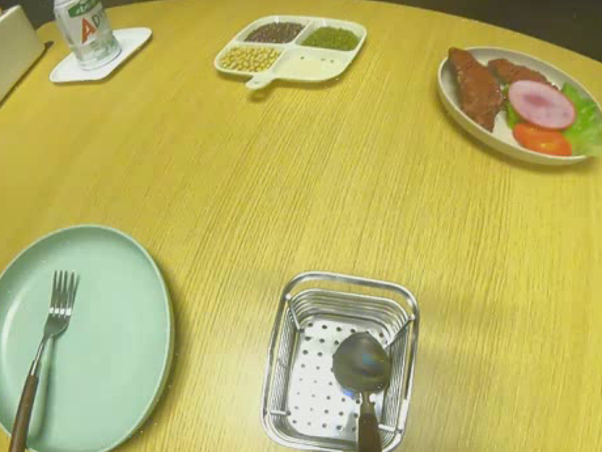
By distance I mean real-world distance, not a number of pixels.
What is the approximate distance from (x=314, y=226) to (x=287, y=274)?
55 millimetres

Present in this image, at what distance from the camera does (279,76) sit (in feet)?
1.505

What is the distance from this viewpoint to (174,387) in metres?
0.302

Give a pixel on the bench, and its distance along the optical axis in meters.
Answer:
(363,190), 0.384 meters

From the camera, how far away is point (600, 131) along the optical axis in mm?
376

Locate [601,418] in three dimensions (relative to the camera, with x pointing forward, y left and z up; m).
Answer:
(0.252, -0.245, -0.166)

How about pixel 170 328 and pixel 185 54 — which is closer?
pixel 170 328

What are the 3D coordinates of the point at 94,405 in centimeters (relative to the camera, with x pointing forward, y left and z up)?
(29.3, 17.5, -15.0)

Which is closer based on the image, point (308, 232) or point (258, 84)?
point (308, 232)

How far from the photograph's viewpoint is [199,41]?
1.818 ft

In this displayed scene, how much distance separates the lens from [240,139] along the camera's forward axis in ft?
1.409

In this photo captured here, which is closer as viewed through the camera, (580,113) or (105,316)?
(105,316)

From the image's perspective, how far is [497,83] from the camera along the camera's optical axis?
1.396ft

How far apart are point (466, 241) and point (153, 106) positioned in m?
0.386

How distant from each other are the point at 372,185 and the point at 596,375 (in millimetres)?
274

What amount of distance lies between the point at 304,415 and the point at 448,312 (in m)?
0.145

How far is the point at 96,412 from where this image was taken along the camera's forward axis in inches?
11.40

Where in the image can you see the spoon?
[364,414]

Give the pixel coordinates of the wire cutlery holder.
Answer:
(314,375)

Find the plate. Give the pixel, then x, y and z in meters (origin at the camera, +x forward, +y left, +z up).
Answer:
[114, 336], at (0.322, 0.157, -0.093)

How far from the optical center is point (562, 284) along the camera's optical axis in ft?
1.050
